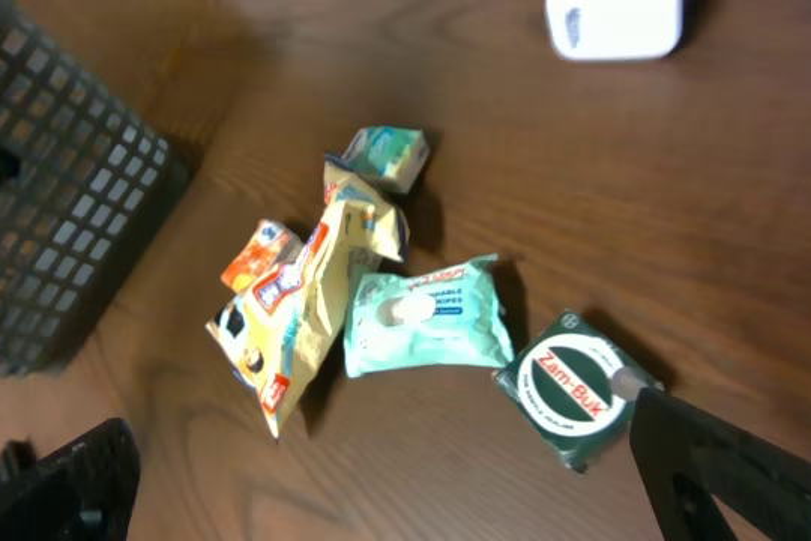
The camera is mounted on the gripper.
Input: After swapping the positions of the pale green packet seen at (424, 322) and the yellow packet seen at (274, 329) in an editor, which side of the yellow packet seen at (274, 329) is the pale green packet seen at (424, 322) on, left or right?
Output: left
Input: In photo terms, if a rope tied to the yellow packet seen at (274, 329) is pulled leftwards, does the yellow packet seen at (274, 329) move toward the centre or away from the centre?
Output: away from the centre
Input: If this image were split down the middle into two tiles, which tile would lack the dark green Zam-Buk ointment box seen at (574, 382), right or left?
Output: left
Input: Would the dark green Zam-Buk ointment box seen at (574, 382) be cut away before the middle if you cropped the photo bit by bit from its right side?
Output: yes
